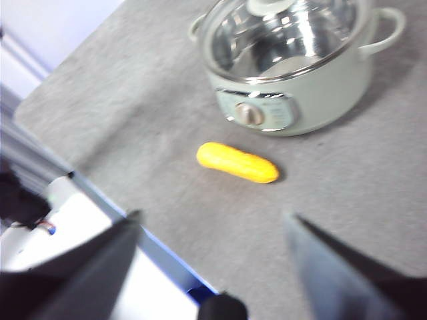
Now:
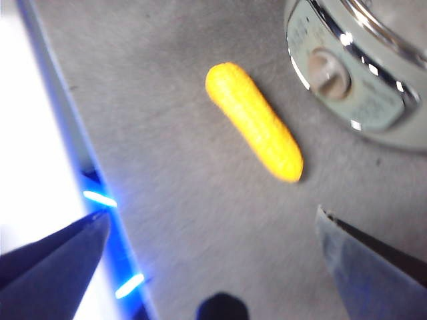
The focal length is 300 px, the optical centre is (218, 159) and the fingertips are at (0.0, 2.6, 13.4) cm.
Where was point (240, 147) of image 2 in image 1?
[238, 182]
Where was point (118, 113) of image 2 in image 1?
[159, 207]
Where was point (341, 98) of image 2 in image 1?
[263, 119]
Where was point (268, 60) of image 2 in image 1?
[229, 133]
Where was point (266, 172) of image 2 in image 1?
[260, 186]
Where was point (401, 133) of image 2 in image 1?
[307, 117]
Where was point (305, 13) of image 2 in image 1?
[228, 98]
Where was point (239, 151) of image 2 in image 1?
[239, 185]
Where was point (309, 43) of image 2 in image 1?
[233, 106]
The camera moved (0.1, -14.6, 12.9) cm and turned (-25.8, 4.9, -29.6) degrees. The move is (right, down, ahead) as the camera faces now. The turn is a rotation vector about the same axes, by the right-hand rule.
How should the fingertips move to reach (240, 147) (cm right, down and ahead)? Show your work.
In image 1: (238, 182)
Lens distortion: small
With the camera's turn undone = (238, 182) rotated by (25.8, -4.9, 29.6) degrees = (235, 49)
Shift in y = 49 - 147 = -98 px
Pixels from centre = 49 - 159 = -110 px
Depth = (focal length * move down - pixels from centre * move ahead) / shift = (300 * (-14.6) - (-110) * 12.9) / (-98) = (-4380 - (-1419)) / (-98) = -2961 / (-98) = 30.2 cm
Right of the camera = (x - centre x) * depth / focal length = (240 - 218) * 30.2 / 300 = 2.2 cm
Down from the camera = (y - centre y) * depth / focal length = (147 - 159) * 30.2 / 300 = -1.2 cm
From the fingertips = (right, down, depth) - fingertips = (2.2, -1.2, 30.2) - (0.0, 2.6, 13.4) = (2.2, -3.8, 16.8) cm
Between the fingers? no
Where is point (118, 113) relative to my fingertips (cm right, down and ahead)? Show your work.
In image 1: (159, 207)
Lens distortion: small
With the camera's turn undone = (159, 207) rotated by (25.8, -4.9, 29.6) degrees = (148, 28)
Shift in y = 28 - 113 = -85 px
Pixels from centre = 28 - 159 = -131 px
Depth = (focal length * move down - pixels from centre * move ahead) / shift = (300 * (-14.6) - (-131) * 12.9) / (-85) = (-4380 - (-1689.9)) / (-85) = -2690.1 / (-85) = 31.6 cm
Right of the camera = (x - centre x) * depth / focal length = (118 - 218) * 31.6 / 300 = -10.5 cm
Down from the camera = (y - centre y) * depth / focal length = (113 - 159) * 31.6 / 300 = -4.8 cm
From the fingertips = (right, down, depth) - fingertips = (-10.5, -4.8, 31.6) - (0.0, 2.6, 13.4) = (-10.5, -7.4, 18.2) cm
Between the fingers? no
